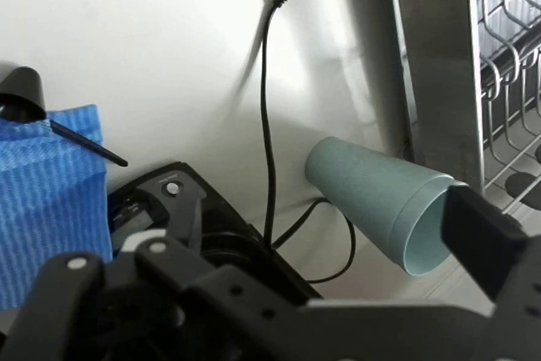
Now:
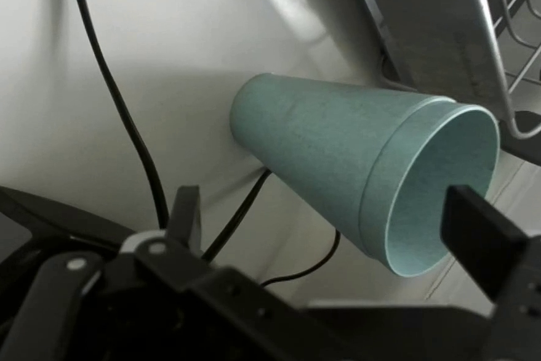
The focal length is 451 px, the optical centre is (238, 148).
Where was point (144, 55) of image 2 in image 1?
[277, 108]
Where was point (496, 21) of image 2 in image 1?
[484, 139]
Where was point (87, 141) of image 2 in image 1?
[232, 150]
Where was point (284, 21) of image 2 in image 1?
[355, 108]
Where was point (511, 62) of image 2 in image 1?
[488, 170]
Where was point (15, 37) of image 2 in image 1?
[224, 83]
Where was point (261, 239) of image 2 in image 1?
[298, 249]
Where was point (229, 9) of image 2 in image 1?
[328, 93]
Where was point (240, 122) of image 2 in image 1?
[315, 163]
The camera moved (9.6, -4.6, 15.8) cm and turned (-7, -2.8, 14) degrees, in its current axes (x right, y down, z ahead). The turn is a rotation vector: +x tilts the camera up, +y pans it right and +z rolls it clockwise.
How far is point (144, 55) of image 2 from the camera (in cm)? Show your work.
In image 1: (277, 108)
Lens distortion: small
Without the rotation = (277, 108) rotated by (7, 2.8, -14) degrees = (282, 41)
Disparity in x = 282 − 144 = 138 px
Pixels from centre = 282 − 238 = 44 px
Depth = (focal length × move right − pixels from centre × move ahead) ÷ disparity = (451 × 9.6 − 44 × 15.8) ÷ 138 = (4329.6 − 695.2) ÷ 138 = 3634.4 ÷ 138 = 26.3 cm
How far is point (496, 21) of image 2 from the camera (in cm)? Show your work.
In image 1: (484, 139)
Lens distortion: small
Without the rotation = (484, 139) rotated by (7, 2.8, -14) degrees = (501, 18)
Disparity in x = 501 − 496 = 5 px, too small to triangulate
Estimated depth ≈ 37.4 cm
